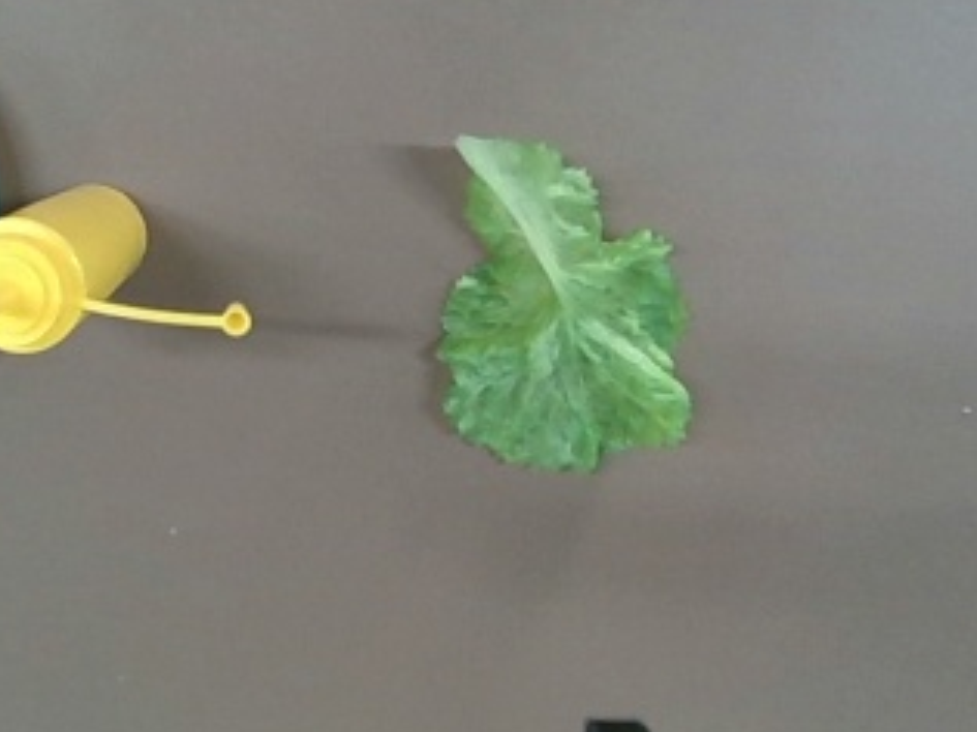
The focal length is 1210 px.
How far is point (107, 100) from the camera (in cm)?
54.1
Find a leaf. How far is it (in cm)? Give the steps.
Location: (566, 327)
Endpoints: (556, 466), (583, 173)
Span in the image = sqrt((583 - 556)^2 + (466 - 173)^2) = 294 px
Actual span ≈ 13.6 cm
Distance from the camera = focal length * actual span / span in the image = 1210 * 13.6 / 294 = 56.0 cm
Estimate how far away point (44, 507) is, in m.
0.582
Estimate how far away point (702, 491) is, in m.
0.570
